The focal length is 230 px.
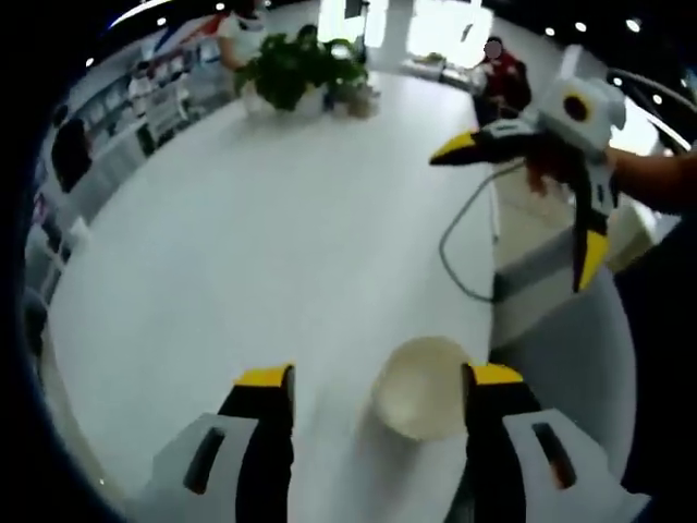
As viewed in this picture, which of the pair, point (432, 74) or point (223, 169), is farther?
point (432, 74)

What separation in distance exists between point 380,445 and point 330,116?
0.83 m

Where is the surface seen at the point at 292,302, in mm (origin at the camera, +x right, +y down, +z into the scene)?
(-103, 43, 281)

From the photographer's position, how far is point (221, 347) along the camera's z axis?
23.5cm

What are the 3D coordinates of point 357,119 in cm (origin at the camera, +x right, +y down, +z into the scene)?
(-4.8, -47.3, 62.5)

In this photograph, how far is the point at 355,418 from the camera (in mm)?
211

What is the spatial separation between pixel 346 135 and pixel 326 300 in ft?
1.56

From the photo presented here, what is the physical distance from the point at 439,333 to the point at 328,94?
0.73 metres

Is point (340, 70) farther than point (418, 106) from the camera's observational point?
No

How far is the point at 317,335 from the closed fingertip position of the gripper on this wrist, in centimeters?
15.4

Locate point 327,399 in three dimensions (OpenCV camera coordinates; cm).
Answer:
(-5.0, 14.3, 22.1)

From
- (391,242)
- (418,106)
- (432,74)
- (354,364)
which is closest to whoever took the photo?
(354,364)

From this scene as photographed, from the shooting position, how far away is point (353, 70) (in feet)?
1.64

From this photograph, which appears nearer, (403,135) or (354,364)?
(354,364)

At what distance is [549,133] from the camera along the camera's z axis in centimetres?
15.2

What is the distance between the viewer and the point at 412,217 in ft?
1.26

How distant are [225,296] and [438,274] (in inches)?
11.98

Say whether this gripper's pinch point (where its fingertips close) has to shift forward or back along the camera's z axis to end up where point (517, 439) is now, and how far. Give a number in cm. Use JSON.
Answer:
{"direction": "back", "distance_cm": 7.7}

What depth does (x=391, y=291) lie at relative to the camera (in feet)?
0.99

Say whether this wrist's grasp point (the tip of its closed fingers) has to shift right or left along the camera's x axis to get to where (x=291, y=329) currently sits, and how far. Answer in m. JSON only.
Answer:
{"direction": "left", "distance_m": 0.096}

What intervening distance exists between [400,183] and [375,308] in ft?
0.89

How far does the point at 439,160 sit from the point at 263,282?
0.27 m

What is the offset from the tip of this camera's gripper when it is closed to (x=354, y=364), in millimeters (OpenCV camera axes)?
(-18, 58, 122)

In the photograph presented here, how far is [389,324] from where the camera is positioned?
0.28 m

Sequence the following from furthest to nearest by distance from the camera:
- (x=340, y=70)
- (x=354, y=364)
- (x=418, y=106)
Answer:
(x=418, y=106)
(x=340, y=70)
(x=354, y=364)

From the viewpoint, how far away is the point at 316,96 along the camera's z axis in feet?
1.82

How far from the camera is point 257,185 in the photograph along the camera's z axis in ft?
1.33
